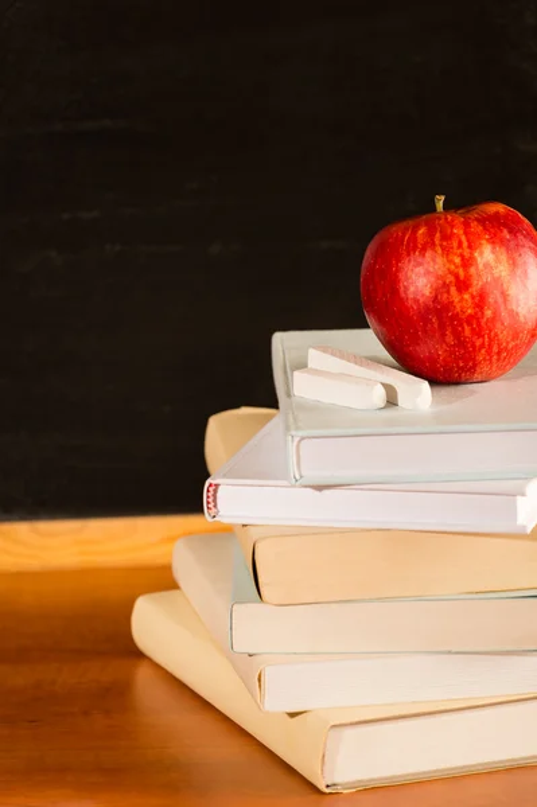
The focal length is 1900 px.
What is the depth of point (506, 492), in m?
0.776
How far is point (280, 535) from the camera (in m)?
0.809
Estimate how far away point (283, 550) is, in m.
0.810
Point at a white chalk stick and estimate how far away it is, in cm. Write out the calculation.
Location: (373, 371)
Edges: (308, 350), (431, 398)
Apparent span = √((431 - 308)² + (398 - 350)²) = 132 px
Physical span ≈ 5.7 cm
Depth = focal length × physical span / apparent span = 1900 × 5.7 / 132 = 82.0 cm
